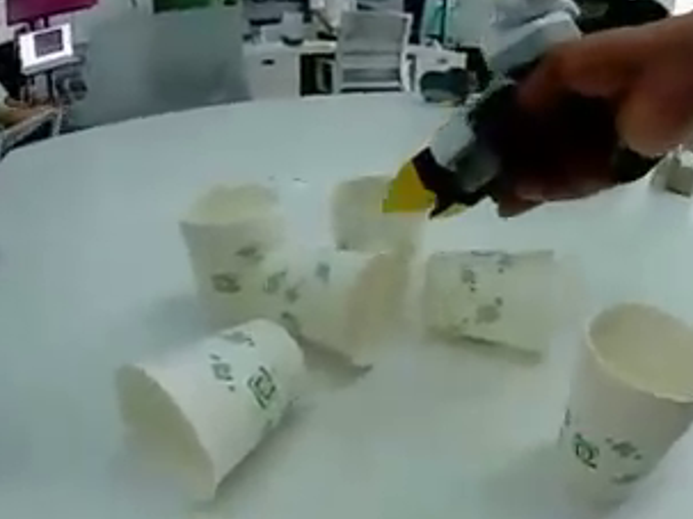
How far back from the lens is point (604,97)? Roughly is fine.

23 cm

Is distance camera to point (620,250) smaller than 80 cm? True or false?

true

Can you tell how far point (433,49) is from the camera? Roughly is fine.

305 cm

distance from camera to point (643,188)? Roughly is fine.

68 cm

